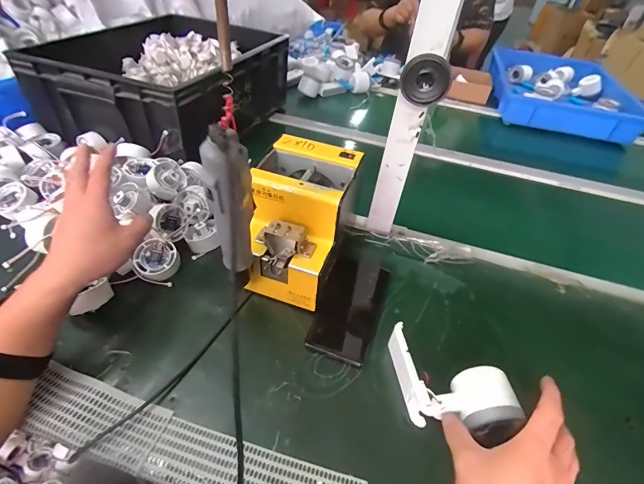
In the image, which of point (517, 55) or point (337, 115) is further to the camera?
point (517, 55)

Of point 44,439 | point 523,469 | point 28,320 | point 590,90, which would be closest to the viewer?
point 523,469

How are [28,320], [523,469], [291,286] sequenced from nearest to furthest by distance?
1. [523,469]
2. [28,320]
3. [291,286]

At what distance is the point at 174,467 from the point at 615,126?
1181mm

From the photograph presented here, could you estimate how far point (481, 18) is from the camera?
1352 mm

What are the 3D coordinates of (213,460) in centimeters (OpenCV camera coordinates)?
(-10.1, 20.4, 32.9)

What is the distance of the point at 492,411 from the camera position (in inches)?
13.29

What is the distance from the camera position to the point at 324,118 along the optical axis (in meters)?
1.093

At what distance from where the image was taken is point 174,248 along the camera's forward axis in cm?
48.0

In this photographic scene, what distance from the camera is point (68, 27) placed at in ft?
3.210

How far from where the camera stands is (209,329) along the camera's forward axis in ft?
1.398

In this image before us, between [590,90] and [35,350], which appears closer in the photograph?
[35,350]

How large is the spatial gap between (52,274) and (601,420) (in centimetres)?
59.9

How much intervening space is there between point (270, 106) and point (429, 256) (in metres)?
0.586

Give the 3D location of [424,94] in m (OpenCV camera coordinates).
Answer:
(0.116, -0.166, 0.397)

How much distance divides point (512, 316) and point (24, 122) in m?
0.893

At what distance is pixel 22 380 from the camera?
1.063 ft

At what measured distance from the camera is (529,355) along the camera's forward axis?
45.1 centimetres

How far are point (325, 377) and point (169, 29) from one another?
2.940 feet

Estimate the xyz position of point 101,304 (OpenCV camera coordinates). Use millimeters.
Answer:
(-268, 76, 428)

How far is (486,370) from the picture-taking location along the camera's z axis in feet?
1.201

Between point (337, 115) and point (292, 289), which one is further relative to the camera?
point (337, 115)

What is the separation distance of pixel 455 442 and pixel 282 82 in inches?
34.05
